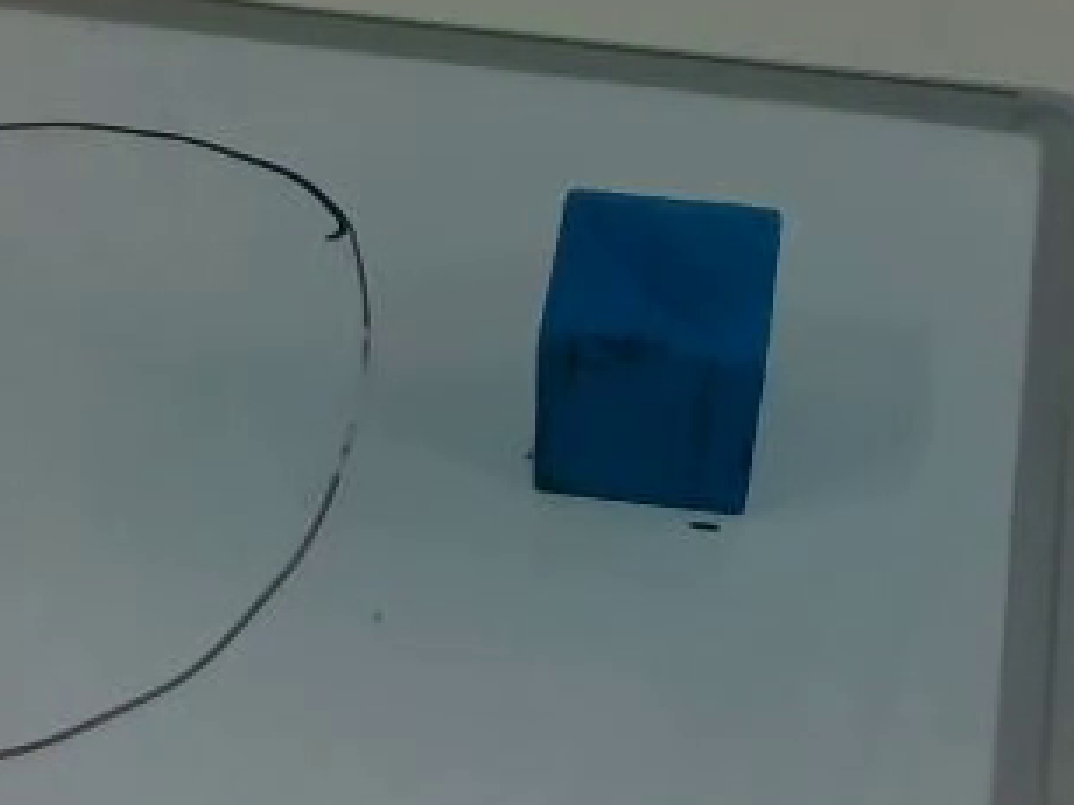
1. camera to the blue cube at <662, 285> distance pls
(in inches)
18.0
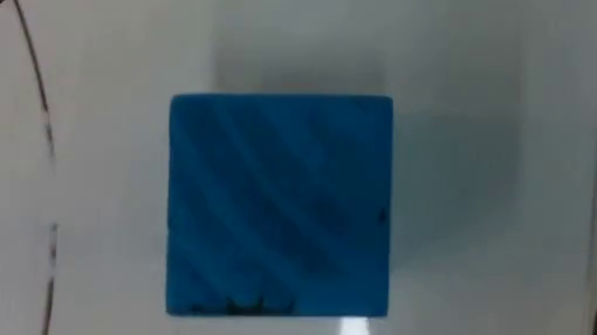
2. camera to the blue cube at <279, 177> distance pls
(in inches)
6.1
